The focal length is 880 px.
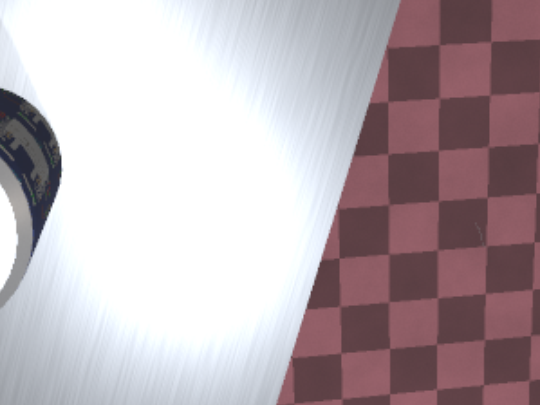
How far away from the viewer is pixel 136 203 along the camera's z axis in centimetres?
37.8

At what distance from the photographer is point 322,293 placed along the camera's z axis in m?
0.403

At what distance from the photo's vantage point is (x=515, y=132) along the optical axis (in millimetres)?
400

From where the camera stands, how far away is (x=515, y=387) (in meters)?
0.429

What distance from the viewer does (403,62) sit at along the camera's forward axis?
0.385 metres

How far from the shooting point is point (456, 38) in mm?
387
